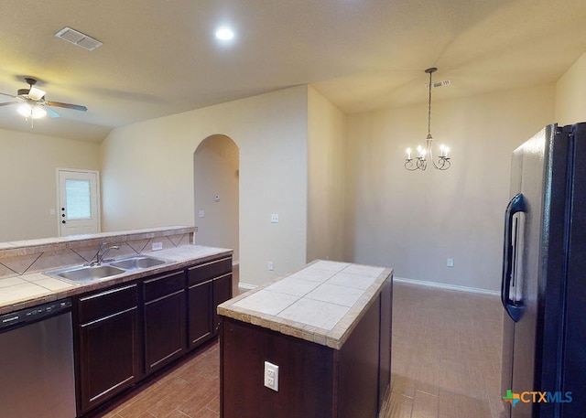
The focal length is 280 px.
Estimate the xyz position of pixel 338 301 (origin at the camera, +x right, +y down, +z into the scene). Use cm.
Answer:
(24, 49, 145)

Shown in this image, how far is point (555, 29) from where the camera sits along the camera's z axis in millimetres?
2465

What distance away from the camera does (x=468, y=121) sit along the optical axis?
13.8ft

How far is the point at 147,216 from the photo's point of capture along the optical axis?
18.5ft

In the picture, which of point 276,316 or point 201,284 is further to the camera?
point 201,284

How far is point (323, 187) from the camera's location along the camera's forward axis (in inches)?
169

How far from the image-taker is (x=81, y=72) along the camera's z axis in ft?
11.2

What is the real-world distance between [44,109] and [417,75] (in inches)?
193

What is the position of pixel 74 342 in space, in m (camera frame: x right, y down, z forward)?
(-1.37, 0.84, 1.73)

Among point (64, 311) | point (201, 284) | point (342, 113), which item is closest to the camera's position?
point (64, 311)

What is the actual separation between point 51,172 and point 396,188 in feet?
23.1

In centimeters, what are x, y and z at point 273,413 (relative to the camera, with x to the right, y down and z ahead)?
(-9, 91, 123)

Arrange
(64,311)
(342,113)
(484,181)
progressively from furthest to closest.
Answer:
(342,113) → (484,181) → (64,311)

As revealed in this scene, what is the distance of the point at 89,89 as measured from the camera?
3.95m

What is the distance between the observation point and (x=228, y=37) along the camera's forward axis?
2.61m

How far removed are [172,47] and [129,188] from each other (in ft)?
13.3

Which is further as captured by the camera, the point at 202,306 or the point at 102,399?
the point at 202,306

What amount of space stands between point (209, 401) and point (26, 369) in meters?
1.13

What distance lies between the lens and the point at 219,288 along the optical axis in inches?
111

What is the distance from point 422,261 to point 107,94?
561 centimetres

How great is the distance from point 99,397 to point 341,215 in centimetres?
406

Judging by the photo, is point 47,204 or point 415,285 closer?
point 415,285

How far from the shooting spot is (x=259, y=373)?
49.7 inches
